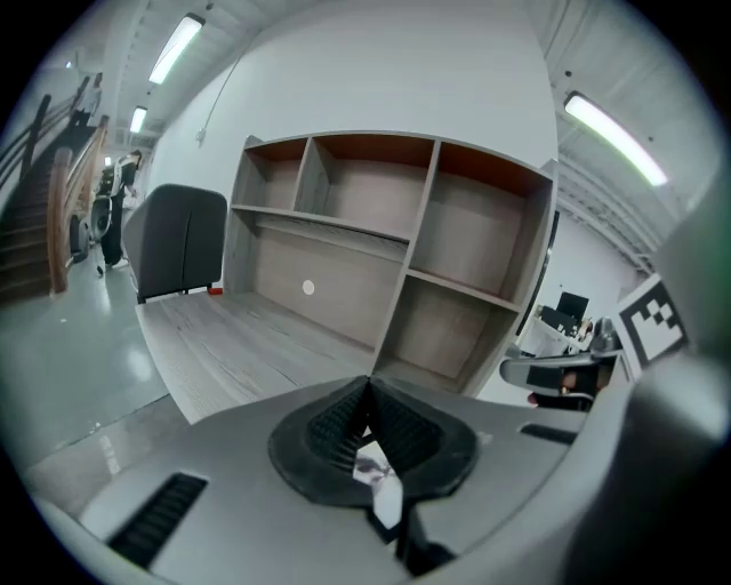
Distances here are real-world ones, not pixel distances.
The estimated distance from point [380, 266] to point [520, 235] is 37.4 cm.
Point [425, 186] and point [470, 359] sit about 44.7 cm from each other.
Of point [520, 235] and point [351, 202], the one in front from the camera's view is point [520, 235].
